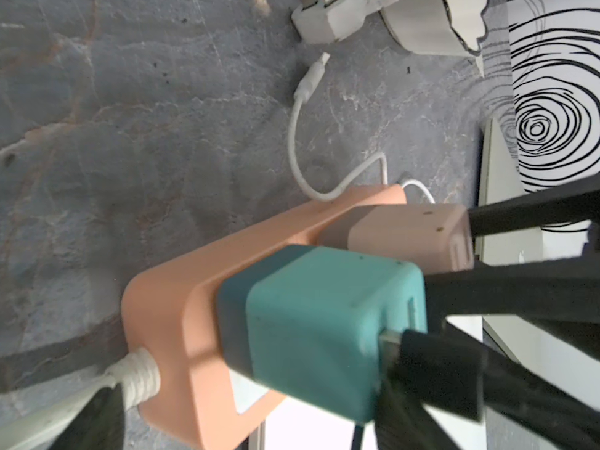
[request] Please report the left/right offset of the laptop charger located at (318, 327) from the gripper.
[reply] 0.7 inches right
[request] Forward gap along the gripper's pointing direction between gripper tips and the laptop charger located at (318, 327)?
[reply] 0.3 inches
